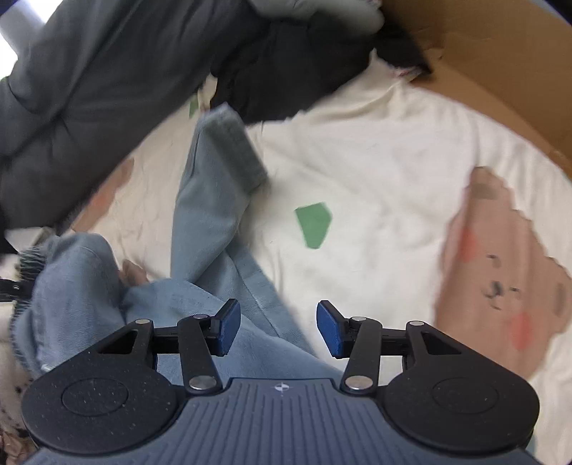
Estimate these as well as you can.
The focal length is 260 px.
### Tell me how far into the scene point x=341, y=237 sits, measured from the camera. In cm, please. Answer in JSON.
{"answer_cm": 25.7}

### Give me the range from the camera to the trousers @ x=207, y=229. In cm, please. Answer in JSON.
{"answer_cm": 26.0}

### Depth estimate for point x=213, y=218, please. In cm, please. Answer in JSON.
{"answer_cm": 26.2}

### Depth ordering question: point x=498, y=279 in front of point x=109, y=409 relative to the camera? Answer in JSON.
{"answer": false}

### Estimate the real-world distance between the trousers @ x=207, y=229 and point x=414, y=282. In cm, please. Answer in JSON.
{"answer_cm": 20.5}

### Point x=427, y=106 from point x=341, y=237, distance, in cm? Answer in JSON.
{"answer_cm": 22.4}

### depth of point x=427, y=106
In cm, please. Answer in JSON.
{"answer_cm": 28.3}

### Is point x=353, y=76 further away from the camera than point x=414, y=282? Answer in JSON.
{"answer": true}

